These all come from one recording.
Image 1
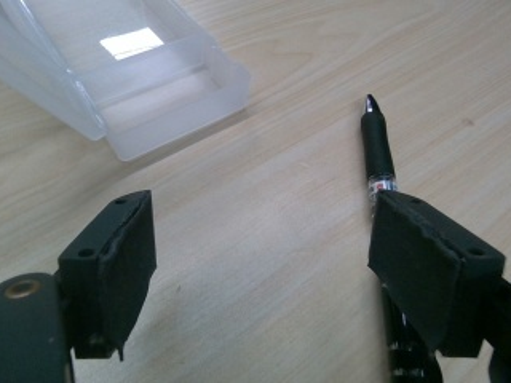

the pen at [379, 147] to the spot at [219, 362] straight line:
11.5cm
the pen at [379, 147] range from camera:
16.4cm
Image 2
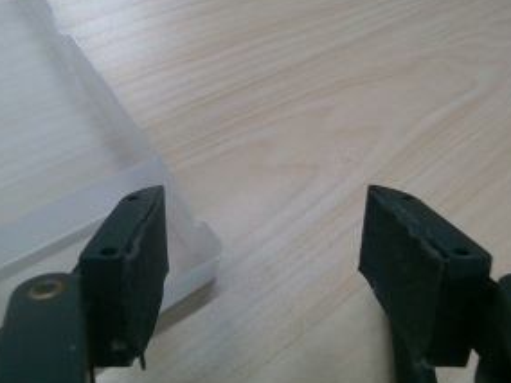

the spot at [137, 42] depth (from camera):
18.9cm
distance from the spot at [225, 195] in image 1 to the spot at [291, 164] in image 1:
3.5cm
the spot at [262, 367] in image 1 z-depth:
11.7cm
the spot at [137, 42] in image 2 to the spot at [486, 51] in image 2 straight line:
19.6cm
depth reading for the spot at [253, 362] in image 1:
11.8cm
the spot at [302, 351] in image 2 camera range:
12.6cm
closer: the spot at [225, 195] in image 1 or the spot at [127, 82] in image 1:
the spot at [225, 195] in image 1
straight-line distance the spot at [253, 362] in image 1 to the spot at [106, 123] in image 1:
12.4cm
